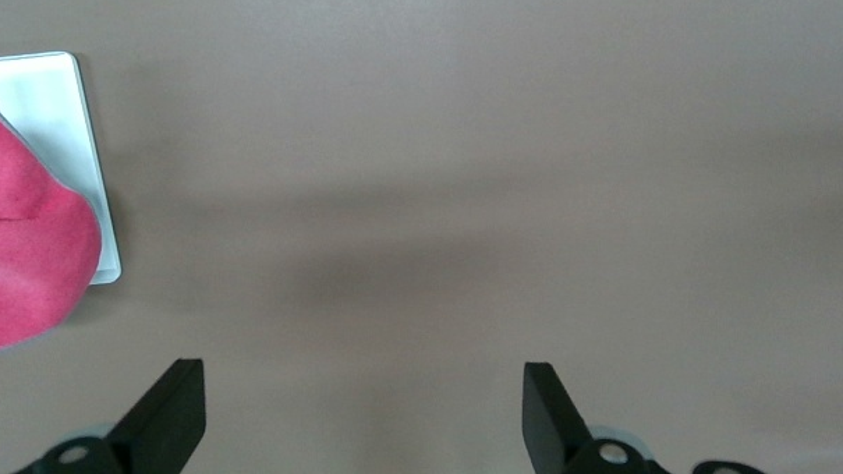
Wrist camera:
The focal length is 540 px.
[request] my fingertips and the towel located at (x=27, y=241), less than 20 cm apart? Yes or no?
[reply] No
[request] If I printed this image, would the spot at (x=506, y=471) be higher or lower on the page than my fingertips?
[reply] Lower
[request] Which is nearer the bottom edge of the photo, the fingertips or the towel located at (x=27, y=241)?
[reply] The fingertips
